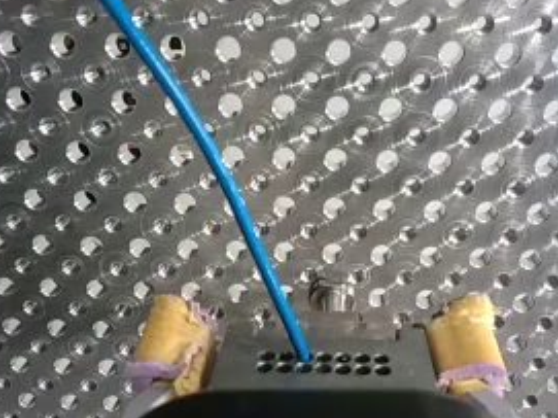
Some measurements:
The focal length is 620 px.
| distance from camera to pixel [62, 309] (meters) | 0.27 |
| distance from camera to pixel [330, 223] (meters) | 0.25 |
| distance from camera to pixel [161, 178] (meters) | 0.25 |
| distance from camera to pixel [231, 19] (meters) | 0.22 |
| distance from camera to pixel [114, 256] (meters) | 0.26 |
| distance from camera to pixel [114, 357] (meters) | 0.28 |
